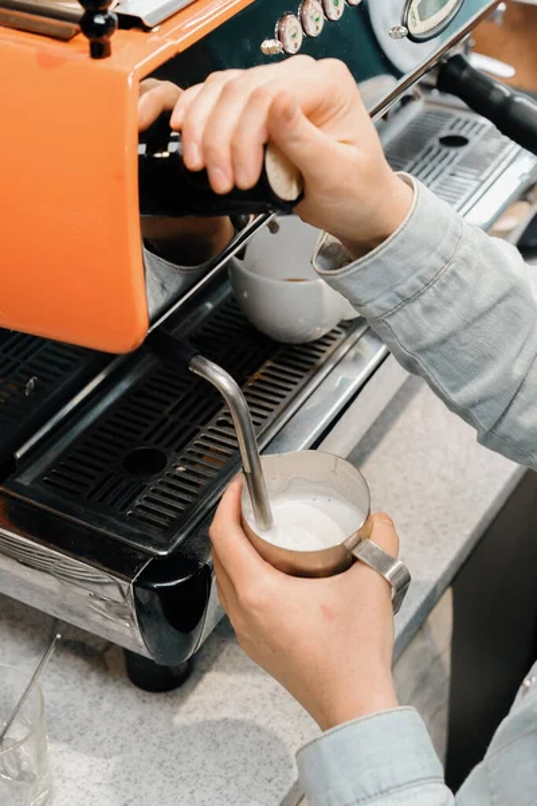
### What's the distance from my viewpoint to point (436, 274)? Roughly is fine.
about 904 mm

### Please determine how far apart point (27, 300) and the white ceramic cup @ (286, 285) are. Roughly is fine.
about 334 mm

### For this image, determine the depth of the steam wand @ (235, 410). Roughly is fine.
about 868 mm

